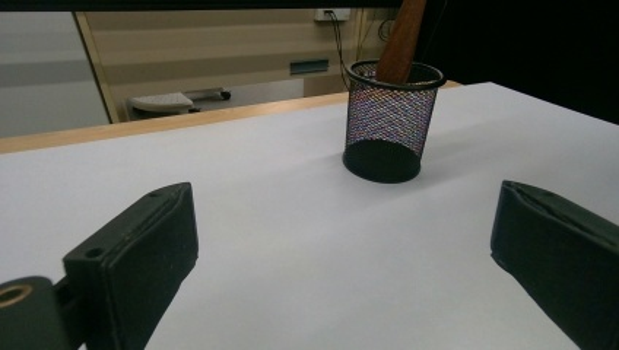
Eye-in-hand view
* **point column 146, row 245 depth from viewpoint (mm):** 66
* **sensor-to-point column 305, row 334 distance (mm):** 180
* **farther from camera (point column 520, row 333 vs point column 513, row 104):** point column 513, row 104
